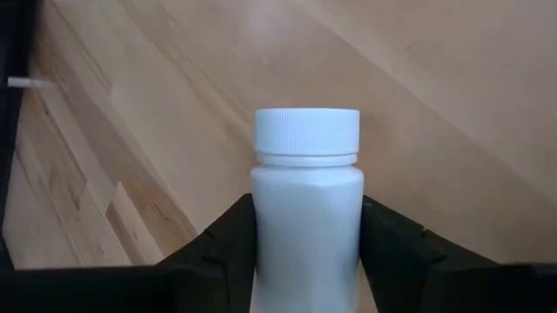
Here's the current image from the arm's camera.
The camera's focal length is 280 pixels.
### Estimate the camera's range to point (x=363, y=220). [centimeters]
Roughly 9.2cm from the viewpoint.

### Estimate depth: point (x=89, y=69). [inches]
9.2in or so.

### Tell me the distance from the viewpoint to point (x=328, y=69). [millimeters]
It's roughly 113mm from the lens.

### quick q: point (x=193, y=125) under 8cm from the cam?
Nope.

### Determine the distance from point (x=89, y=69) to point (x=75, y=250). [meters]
That's roughly 0.186m.

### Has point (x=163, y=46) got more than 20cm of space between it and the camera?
Nope.

